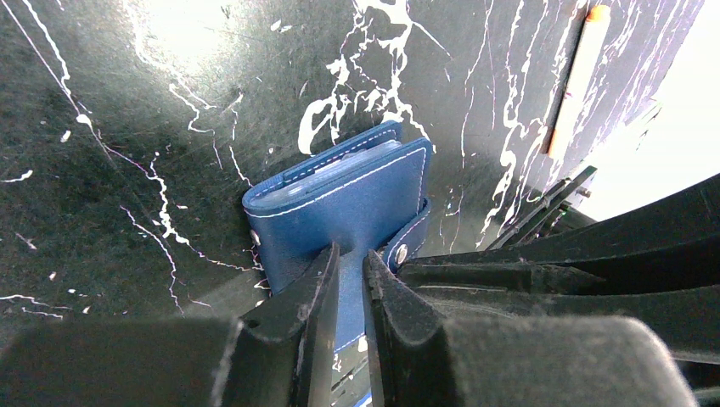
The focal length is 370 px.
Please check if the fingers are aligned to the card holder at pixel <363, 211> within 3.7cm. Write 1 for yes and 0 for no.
1

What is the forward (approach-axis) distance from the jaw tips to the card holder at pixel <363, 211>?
0.4in

